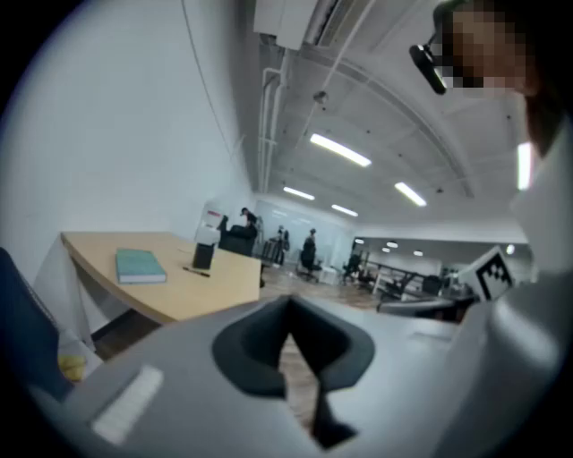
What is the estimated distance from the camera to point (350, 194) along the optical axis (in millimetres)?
5277

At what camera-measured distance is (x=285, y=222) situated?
5703mm

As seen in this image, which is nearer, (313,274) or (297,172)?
(313,274)

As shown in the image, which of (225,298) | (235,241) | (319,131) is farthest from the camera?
(319,131)

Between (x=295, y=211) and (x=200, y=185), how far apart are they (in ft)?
14.883

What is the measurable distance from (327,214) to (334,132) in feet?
12.196

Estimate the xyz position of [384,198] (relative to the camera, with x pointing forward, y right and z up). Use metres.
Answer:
(4.495, 3.753, 1.206)

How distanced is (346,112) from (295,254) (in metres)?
5.019

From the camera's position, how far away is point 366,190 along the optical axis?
4.548 metres

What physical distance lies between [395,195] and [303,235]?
3.899 meters

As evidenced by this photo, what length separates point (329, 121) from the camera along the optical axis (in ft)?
7.710

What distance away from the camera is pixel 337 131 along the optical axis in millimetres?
2573

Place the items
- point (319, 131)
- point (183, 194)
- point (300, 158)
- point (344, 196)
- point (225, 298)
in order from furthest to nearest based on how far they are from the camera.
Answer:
point (344, 196) > point (300, 158) > point (319, 131) > point (183, 194) > point (225, 298)

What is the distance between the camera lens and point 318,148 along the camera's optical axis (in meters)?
3.421

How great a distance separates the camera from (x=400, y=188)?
243.8cm

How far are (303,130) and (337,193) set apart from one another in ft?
12.862

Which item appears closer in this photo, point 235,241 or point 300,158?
point 235,241

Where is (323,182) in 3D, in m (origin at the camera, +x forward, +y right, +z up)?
(5.201, 1.470, 1.880)

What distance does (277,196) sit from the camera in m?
5.751

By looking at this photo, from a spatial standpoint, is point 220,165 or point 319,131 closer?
point 220,165

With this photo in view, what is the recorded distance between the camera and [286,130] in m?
3.095

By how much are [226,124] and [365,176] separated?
13.437ft

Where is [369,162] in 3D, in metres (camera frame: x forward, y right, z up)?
(2.112, 1.507, 1.234)
